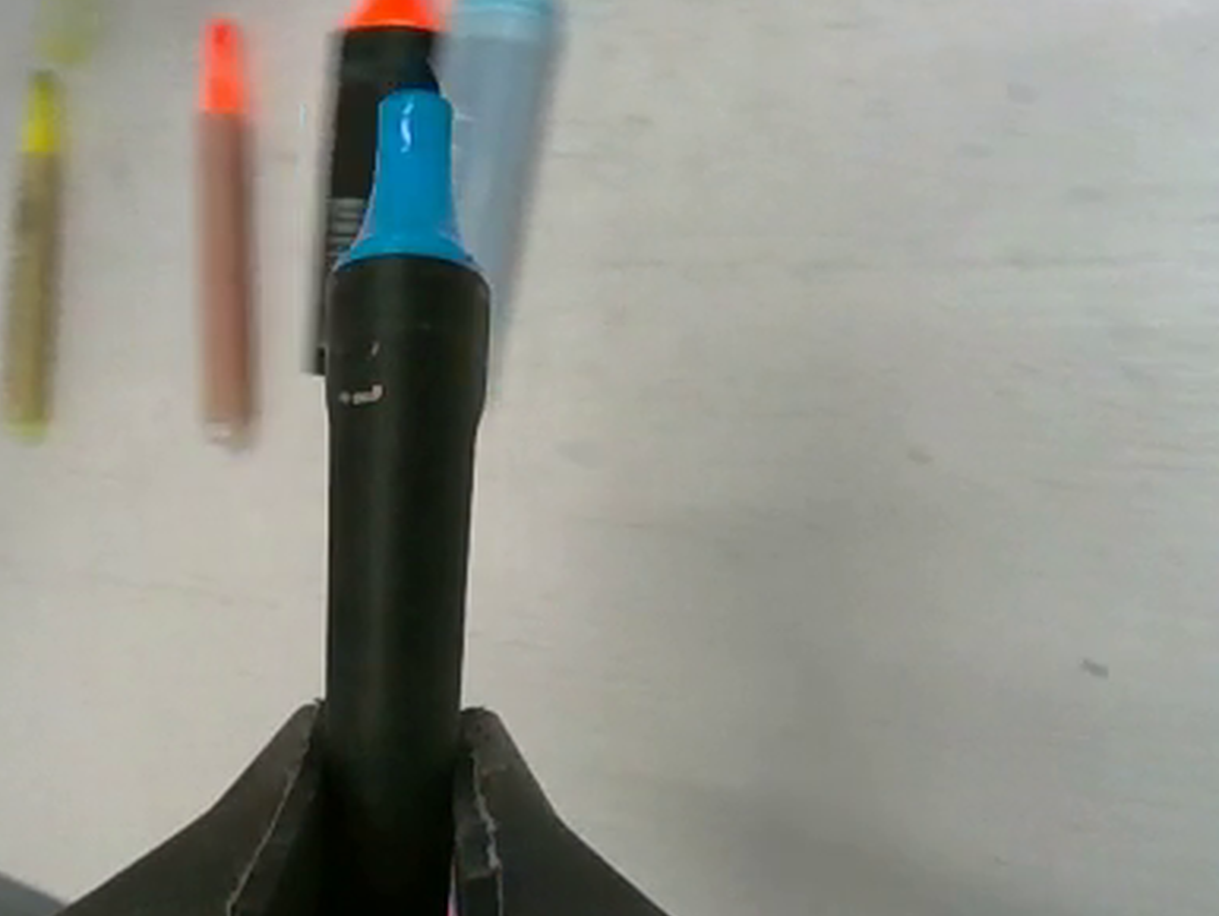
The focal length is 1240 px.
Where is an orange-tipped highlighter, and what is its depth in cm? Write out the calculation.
Position in the image: (232, 374)
Opposite edges: (222, 20), (230, 443)
Size in the image = sqrt((230 - 222)**2 + (443 - 20)**2) = 423 px
Physical size ~ 10.6 cm
Distance from the camera = focal length * physical size / size in the image = 1240 * 10.6 / 423 = 31.1 cm
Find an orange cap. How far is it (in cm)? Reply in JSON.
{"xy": [393, 4], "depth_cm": 26.0}
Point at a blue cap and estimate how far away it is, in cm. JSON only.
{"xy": [412, 222], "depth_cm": 12.0}
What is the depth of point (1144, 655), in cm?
18.3
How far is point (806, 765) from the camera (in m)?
0.216
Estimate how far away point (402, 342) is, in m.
0.116
